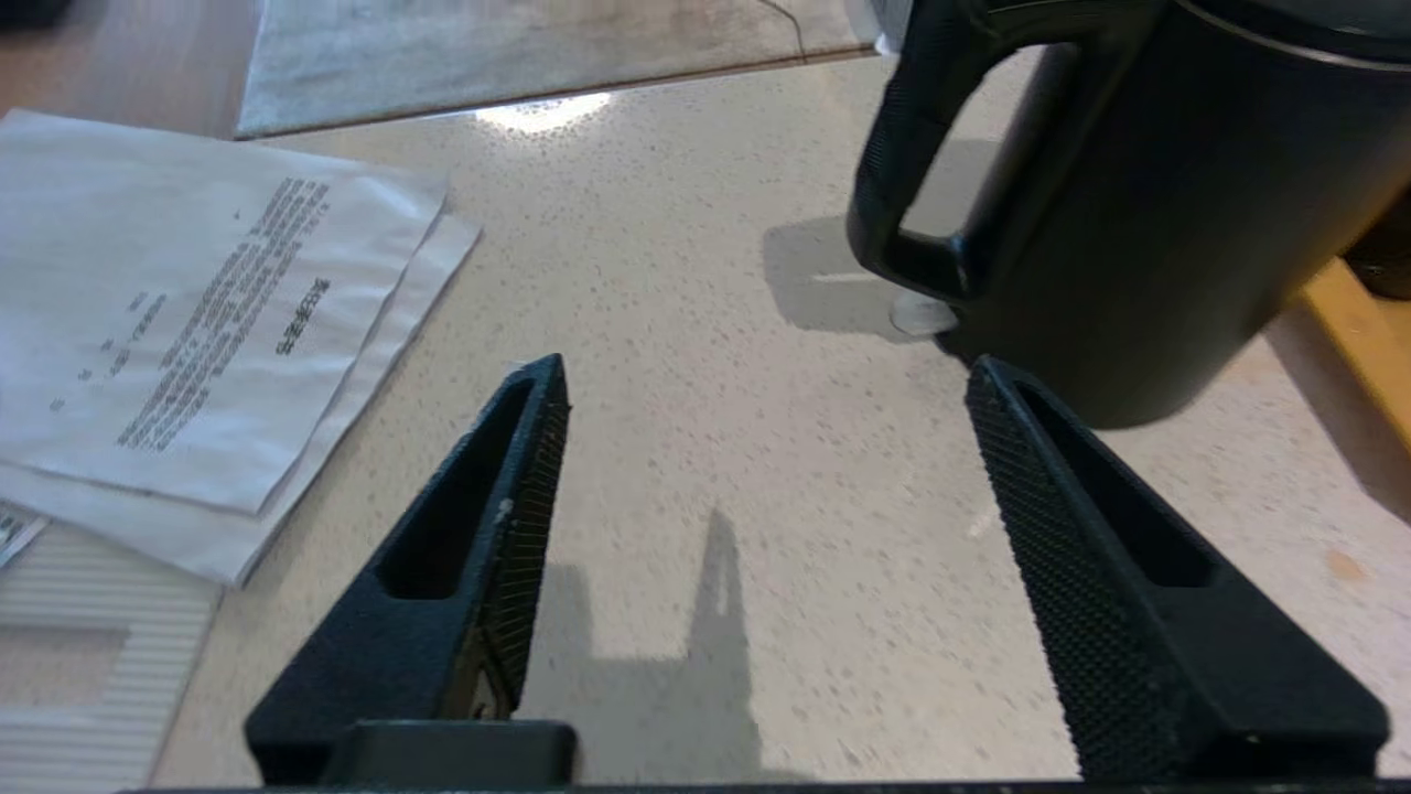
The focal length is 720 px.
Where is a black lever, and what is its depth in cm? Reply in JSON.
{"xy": [1207, 696], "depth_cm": 7.1}
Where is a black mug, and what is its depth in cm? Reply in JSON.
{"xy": [1203, 163], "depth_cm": 21.6}
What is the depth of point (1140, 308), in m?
0.27
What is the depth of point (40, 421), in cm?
33.4
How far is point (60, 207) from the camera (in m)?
0.40
